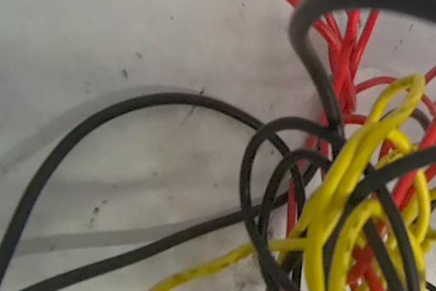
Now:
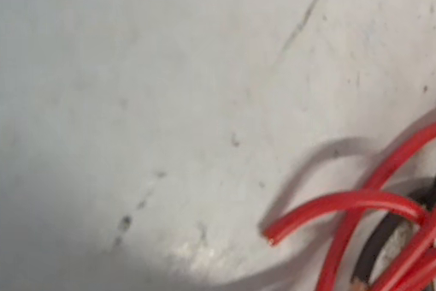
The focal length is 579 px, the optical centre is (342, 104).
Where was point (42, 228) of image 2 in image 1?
[55, 206]
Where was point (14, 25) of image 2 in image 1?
[49, 106]
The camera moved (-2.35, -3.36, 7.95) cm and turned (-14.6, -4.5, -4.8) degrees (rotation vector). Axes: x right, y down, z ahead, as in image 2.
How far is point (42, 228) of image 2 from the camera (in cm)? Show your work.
In image 1: (55, 206)
Lens distortion: small, but non-square pixels can throw off triangulation
Estimated depth ≈ 7.0 cm
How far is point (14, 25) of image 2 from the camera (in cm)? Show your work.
In image 1: (49, 106)
Lens distortion: small, but non-square pixels can throw off triangulation
Estimated depth ≈ 6.3 cm
